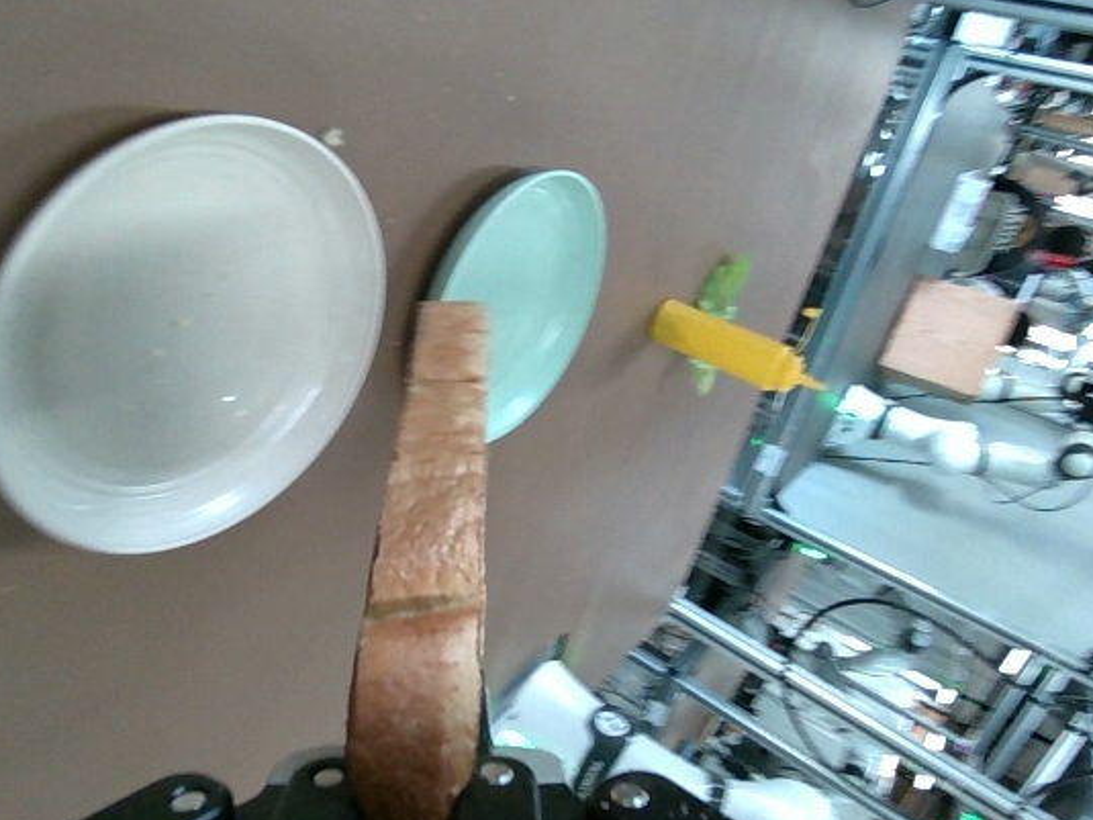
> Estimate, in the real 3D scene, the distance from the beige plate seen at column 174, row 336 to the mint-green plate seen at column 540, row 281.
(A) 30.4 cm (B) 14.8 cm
(A) 30.4 cm
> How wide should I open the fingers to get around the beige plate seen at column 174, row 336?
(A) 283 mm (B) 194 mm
(B) 194 mm
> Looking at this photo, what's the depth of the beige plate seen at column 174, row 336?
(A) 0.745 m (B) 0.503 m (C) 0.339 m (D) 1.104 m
(C) 0.339 m
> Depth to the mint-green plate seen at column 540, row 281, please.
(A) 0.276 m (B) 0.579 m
(B) 0.579 m
